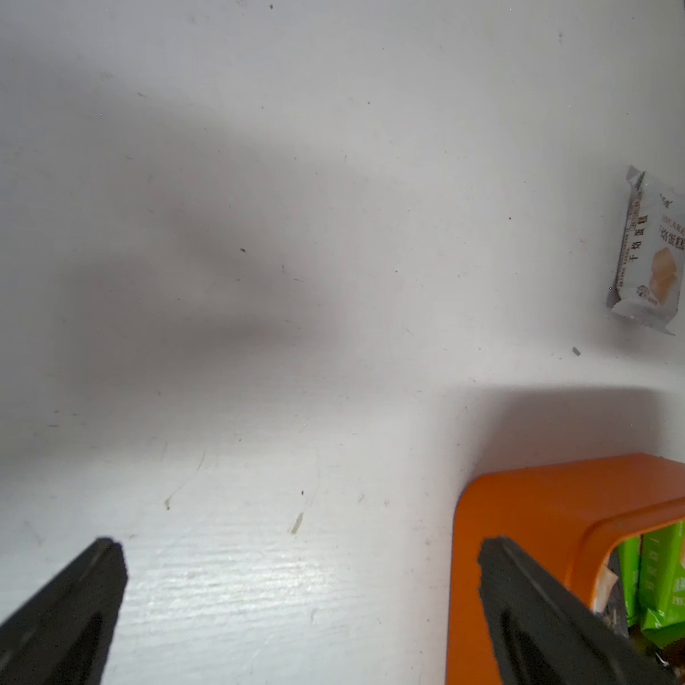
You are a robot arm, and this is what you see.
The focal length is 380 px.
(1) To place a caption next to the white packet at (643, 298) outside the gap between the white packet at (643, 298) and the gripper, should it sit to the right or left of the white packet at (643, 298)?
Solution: right
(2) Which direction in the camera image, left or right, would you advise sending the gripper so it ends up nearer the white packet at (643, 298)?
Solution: right
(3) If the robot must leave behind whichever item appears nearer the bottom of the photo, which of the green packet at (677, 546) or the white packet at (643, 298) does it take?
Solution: the white packet
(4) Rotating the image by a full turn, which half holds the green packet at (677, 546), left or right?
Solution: right
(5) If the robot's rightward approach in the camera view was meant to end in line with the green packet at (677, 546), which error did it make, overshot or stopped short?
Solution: stopped short
